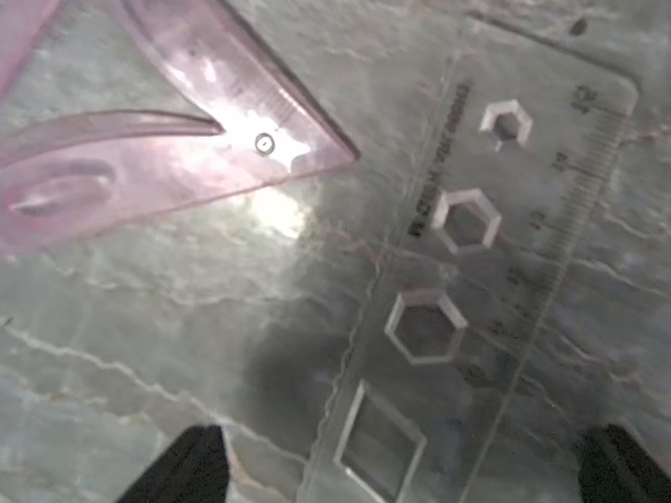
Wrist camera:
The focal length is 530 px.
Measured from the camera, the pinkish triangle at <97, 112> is 10.3 centimeters away.
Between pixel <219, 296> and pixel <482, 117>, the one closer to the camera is pixel <482, 117>.
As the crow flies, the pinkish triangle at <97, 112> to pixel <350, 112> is 4.9 centimeters.
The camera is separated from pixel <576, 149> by 8.4 centimeters.
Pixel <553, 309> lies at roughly 9.5 centimeters from the camera.
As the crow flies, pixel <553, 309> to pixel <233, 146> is 6.5 centimeters.
